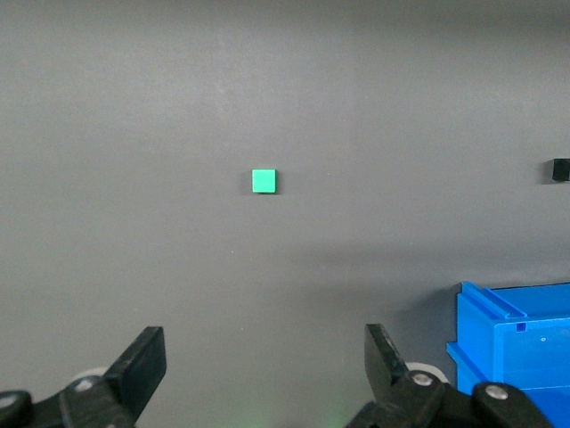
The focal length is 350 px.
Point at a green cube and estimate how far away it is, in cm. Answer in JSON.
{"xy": [264, 178], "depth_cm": 55.2}
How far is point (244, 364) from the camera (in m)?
0.64
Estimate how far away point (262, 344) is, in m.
0.63
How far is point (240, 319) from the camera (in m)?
0.62
